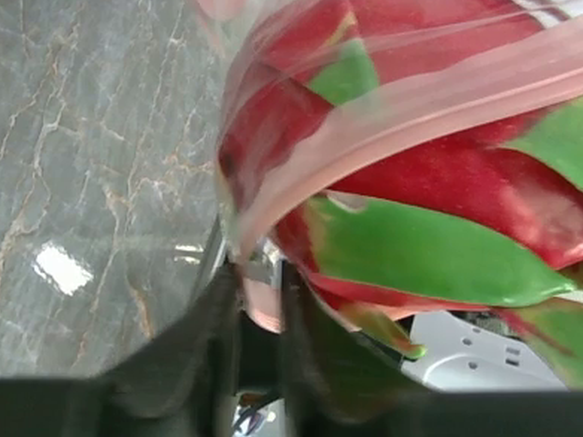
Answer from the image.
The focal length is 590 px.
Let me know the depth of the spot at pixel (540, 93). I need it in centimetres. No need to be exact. 12 centimetres
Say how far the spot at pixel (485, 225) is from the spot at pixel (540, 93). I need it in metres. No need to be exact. 0.03 metres
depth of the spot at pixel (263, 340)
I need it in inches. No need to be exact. 17 inches
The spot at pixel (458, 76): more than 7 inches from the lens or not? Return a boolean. false
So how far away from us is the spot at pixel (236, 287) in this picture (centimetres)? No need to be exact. 13 centimetres
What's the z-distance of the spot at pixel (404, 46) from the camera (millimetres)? 126 millimetres
